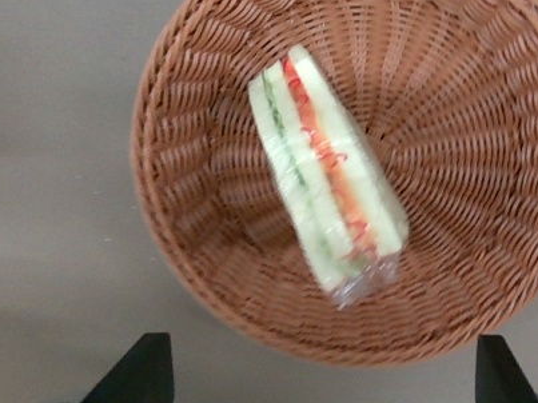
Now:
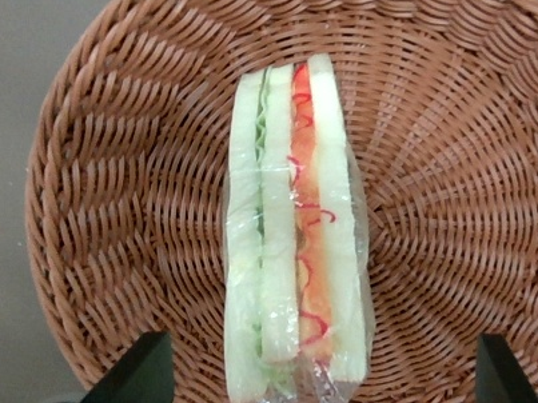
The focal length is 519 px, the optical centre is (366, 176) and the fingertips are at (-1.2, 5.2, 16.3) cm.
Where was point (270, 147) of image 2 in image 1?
[287, 126]
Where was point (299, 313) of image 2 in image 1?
[345, 223]
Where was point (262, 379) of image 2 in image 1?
[337, 272]
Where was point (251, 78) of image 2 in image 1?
[255, 82]
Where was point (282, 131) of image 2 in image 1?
[291, 112]
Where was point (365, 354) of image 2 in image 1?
[396, 232]
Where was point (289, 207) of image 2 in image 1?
[314, 161]
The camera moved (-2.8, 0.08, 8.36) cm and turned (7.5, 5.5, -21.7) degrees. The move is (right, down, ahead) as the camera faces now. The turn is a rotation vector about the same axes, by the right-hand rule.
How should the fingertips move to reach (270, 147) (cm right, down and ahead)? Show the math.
In image 1: (287, 126)
Lens distortion: small
Without the rotation = (287, 126) rotated by (-7.5, -5.5, 21.7) degrees = (249, 157)
Disparity in x = 249 - 270 = -21 px
Pixels from centre = 249 - 366 = -117 px
Depth = (focal length * move right - pixels from centre * move ahead) / disparity = (519 * (-2.8) - (-117) * 8.36) / (-21) = (-1453.2 - (-978.12)) / (-21) = -475.08 / (-21) = 22.6 cm
Right of the camera = (x - centre x) * depth / focal length = (270 - 366) * 22.6 / 519 = -4.2 cm
Down from the camera = (y - centre y) * depth / focal length = (147 - 176) * 22.6 / 519 = -1.3 cm
From the fingertips = (right, down, depth) - fingertips = (-4.2, -1.3, 22.6) - (-1.2, 5.2, 16.3) = (-3.0, -6.5, 6.3) cm
Would the fingertips close on that exact spot? no
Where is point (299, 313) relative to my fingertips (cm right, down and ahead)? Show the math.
In image 1: (345, 223)
Lens distortion: small
Without the rotation = (345, 223) rotated by (-7.5, -5.5, 21.7) degrees = (266, 271)
Disparity in y = 271 - 313 = -42 px
Pixels from centre = 271 - 176 = 95 px
Depth = (focal length * move down - pixels from centre * move ahead) / disparity = (519 * 0.08 - 95 * 8.36) / (-42) = (41.52 - 794.2) / (-42) = -752.68 / (-42) = 17.9 cm
Right of the camera = (x - centre x) * depth / focal length = (299 - 366) * 17.9 / 519 = -2.3 cm
Down from the camera = (y - centre y) * depth / focal length = (313 - 176) * 17.9 / 519 = 4.7 cm
From the fingertips = (right, down, depth) - fingertips = (-2.3, 4.7, 17.9) - (-1.2, 5.2, 16.3) = (-1.1, -0.5, 1.6) cm
Would the fingertips close on that exact spot? no
